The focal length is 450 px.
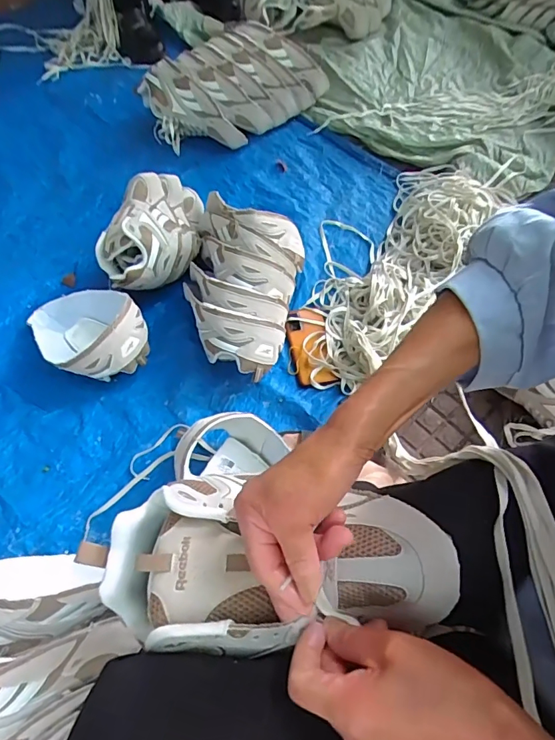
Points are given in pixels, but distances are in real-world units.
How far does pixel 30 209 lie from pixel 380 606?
1.060 meters

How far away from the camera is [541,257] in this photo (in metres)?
0.280

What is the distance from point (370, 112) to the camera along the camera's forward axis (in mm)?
1100

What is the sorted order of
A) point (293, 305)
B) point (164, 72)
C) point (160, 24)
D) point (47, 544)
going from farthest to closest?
point (160, 24) > point (164, 72) > point (293, 305) > point (47, 544)

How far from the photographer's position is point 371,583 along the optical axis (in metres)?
0.292

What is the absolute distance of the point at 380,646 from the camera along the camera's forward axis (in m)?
0.253

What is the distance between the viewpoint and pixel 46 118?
3.855 feet

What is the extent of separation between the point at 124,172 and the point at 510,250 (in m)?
1.001

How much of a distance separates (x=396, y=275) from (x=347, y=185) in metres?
0.311

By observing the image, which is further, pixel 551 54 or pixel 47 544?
pixel 551 54

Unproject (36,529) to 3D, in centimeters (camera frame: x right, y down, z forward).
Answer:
(-35.7, 23.6, 66.6)

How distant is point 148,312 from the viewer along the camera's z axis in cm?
87.0

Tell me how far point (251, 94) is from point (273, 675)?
111.0cm

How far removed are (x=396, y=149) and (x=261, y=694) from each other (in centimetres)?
110.4

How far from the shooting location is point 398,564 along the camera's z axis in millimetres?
292

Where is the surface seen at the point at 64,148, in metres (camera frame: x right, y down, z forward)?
(-0.529, -0.552, 1.119)

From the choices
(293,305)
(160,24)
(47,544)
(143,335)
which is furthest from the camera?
(160,24)

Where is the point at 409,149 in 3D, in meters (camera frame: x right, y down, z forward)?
(0.310, -0.518, 1.057)

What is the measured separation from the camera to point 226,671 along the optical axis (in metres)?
0.279

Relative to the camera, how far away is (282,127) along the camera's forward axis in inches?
43.33

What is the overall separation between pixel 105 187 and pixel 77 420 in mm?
576

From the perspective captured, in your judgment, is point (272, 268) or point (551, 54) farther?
point (551, 54)

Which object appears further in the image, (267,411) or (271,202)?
(271,202)
